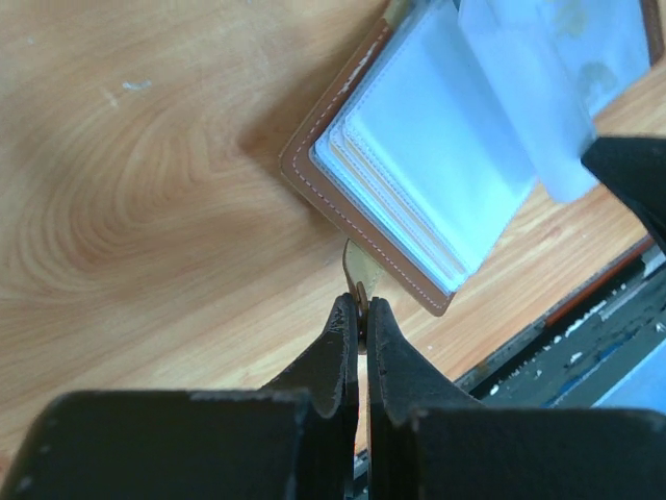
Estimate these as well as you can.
(1) I want to know how far point (419, 38) is from the camera.
Solution: About 138 mm.
(2) I want to know how far point (131, 318) is from the camera.
Solution: About 146 mm.
(3) I want to know how far point (331, 274) is from the camera.
Solution: About 177 mm.
(4) I want to know how far point (518, 247) is from the camera.
Solution: About 228 mm.
(5) I want to know how far point (156, 225) is from the camera.
Solution: About 138 mm.
(6) I want to know how far point (534, 180) is from the camera.
Solution: About 186 mm.
(7) Measure the straight-line distance from point (518, 247) to point (534, 180).
Solution: About 52 mm.
